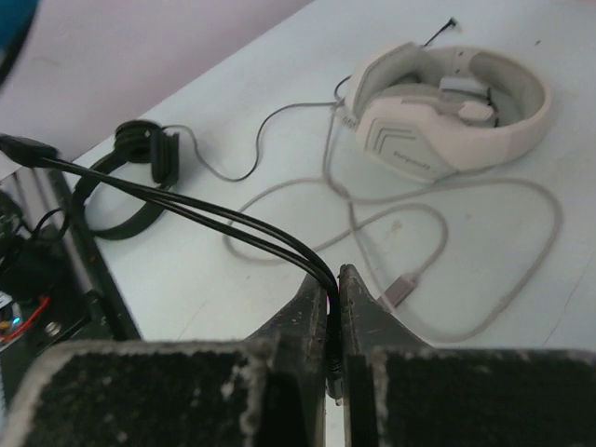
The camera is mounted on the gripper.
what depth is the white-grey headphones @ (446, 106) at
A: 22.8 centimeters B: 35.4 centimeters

B

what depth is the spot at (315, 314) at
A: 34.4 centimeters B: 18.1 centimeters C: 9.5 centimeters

C

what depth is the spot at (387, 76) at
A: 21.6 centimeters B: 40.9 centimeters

B

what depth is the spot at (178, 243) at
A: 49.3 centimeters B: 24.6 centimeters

A

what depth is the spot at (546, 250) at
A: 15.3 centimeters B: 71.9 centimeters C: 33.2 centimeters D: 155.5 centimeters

C

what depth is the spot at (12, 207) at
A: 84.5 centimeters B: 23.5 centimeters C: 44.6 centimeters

C

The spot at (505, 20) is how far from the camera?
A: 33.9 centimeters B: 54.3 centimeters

B

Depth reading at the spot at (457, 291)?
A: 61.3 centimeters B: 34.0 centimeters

B

